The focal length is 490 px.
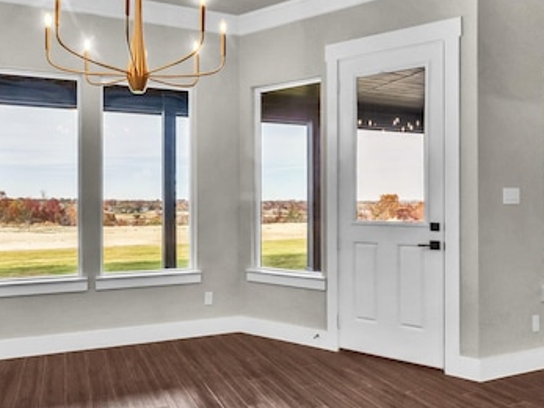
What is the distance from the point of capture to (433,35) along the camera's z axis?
3.62 meters

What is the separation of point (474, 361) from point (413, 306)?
0.52 m

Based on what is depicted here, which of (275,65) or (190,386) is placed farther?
(275,65)

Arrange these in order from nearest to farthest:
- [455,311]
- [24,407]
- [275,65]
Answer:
[24,407]
[455,311]
[275,65]

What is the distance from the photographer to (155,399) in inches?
117

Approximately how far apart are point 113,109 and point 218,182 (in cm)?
113

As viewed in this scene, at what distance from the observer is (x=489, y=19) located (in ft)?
11.6

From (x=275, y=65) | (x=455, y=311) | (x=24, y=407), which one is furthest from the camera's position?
(x=275, y=65)

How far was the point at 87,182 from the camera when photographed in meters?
3.93

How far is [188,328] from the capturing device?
430 centimetres

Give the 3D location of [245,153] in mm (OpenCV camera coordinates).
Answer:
(-261, -472, 4515)

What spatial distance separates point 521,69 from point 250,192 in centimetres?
231

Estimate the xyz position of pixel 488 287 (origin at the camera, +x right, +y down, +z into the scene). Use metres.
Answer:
(1.48, 0.58, 3.55)

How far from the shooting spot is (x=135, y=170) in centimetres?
420

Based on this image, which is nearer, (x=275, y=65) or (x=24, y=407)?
(x=24, y=407)

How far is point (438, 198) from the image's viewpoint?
145 inches

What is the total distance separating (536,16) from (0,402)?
14.7 feet

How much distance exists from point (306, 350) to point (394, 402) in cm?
111

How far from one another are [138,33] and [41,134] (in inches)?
74.8

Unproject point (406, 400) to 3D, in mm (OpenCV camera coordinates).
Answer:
(804, 1194, 3066)

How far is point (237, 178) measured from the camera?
4.54 meters

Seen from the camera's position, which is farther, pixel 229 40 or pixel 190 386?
pixel 229 40

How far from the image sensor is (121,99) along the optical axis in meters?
4.13
